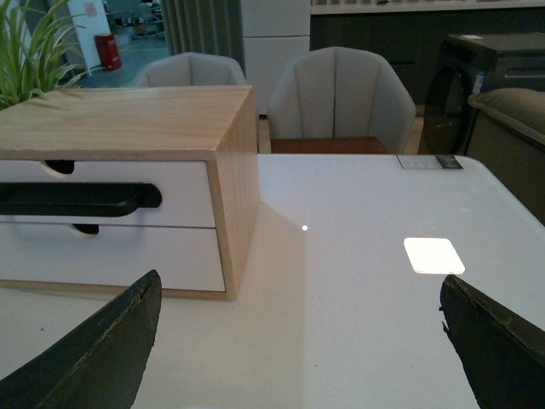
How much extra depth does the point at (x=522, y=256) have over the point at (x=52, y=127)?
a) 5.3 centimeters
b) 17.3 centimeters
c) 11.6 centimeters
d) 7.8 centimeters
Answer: c
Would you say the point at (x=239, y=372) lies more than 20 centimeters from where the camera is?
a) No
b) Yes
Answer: b
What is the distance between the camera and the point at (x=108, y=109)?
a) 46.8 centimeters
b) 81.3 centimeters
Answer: a
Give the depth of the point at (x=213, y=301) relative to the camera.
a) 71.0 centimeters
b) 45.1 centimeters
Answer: b
